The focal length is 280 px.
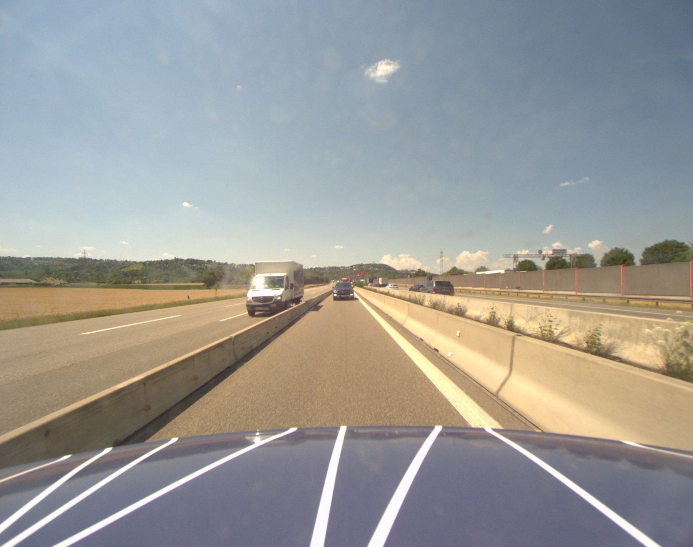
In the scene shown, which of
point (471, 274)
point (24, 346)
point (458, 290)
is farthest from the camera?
point (471, 274)

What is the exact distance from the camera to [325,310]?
17195 millimetres

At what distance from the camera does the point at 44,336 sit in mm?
10732

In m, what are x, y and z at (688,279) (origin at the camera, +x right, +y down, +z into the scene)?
(30.02, 0.63, 25.03)

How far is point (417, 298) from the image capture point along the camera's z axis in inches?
804

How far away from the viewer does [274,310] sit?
13973 mm

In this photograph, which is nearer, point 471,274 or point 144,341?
point 144,341

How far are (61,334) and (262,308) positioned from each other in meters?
7.84

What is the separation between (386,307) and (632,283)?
32.0 m

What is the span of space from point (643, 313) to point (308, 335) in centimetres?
1983

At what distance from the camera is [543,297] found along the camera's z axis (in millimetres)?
31120

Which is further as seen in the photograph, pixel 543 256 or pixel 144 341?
pixel 543 256

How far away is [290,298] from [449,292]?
11.4m

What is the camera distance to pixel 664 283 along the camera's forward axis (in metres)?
26.8

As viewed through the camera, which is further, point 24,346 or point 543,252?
point 543,252

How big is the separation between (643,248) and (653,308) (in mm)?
79867

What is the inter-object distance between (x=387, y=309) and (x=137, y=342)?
10.1 m

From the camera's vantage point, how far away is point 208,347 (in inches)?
303

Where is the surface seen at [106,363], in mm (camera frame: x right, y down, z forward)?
(-5580, 2103, 6362)

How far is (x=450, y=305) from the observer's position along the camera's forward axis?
45.3ft

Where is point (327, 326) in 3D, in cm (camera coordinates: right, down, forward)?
(-76, 212, 1110)

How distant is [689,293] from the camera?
2501 cm

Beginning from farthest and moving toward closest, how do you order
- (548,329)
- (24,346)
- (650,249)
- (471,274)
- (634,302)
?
(650,249) > (471,274) > (634,302) > (24,346) > (548,329)
